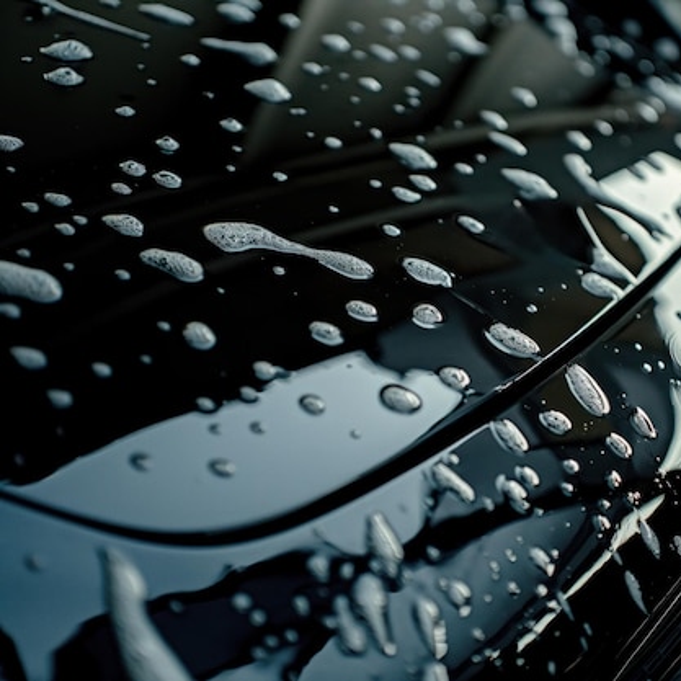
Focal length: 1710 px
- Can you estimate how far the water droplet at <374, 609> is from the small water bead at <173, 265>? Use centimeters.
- about 9.5 cm
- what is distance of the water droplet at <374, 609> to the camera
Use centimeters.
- about 35.7 cm
